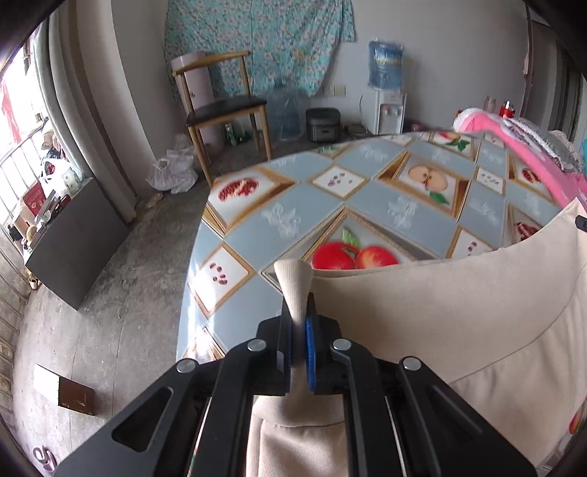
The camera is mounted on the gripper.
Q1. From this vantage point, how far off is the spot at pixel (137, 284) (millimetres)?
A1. Maybe 801 mm.

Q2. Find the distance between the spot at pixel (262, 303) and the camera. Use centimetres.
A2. The spot at pixel (262, 303) sits about 19.5 cm away.

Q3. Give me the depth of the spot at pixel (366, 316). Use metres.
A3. Looks like 0.156 m.

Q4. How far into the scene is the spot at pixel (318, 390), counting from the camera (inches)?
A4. 2.6 in, roughly.

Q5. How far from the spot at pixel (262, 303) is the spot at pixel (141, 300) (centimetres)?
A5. I get 82.3 cm.

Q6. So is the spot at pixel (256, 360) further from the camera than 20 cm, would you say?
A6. no

